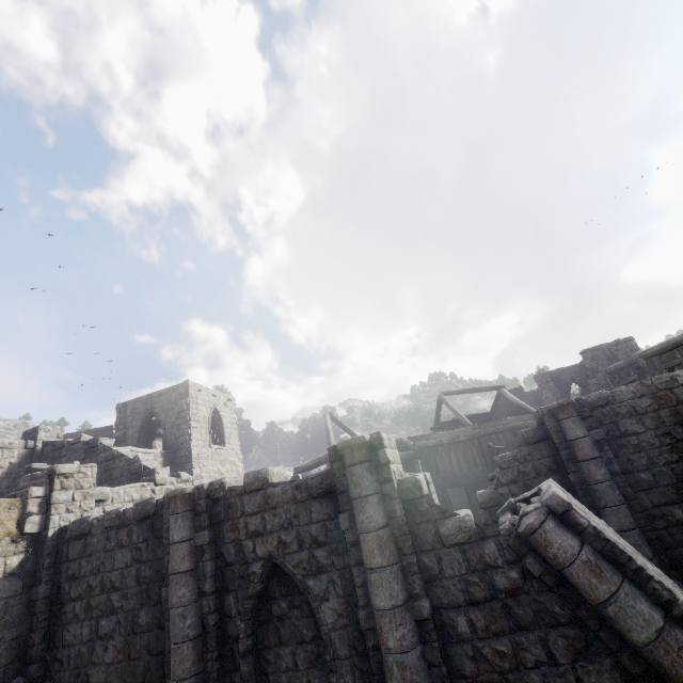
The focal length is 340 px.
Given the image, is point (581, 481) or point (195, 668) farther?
point (581, 481)

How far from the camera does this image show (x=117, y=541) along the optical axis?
902cm

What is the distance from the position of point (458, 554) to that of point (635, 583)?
264 centimetres

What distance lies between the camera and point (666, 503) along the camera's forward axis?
9.37m

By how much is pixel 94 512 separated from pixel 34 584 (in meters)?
2.03

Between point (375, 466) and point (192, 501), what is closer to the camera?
point (375, 466)

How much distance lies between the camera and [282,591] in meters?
7.52

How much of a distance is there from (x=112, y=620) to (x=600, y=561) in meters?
10.7

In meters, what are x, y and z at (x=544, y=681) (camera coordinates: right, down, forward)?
(3.28, 5.48, 5.50)

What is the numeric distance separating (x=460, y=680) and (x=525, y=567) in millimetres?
2187

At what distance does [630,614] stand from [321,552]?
17.0 feet

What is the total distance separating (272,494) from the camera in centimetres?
801

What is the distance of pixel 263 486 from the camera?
8.09 meters

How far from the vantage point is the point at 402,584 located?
6262 mm

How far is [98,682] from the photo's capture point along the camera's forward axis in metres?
7.99

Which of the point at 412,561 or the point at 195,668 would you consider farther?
the point at 195,668

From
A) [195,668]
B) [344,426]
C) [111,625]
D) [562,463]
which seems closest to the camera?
[195,668]

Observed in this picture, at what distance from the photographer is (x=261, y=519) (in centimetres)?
791

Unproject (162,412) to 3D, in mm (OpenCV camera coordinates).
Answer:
(-12284, 4877, 23469)

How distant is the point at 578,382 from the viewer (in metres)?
32.2

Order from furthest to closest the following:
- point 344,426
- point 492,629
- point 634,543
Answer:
point 344,426 > point 634,543 > point 492,629

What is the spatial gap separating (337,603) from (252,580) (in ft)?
6.64

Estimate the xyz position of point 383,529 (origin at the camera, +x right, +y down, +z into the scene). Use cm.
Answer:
(81, 363, 657)
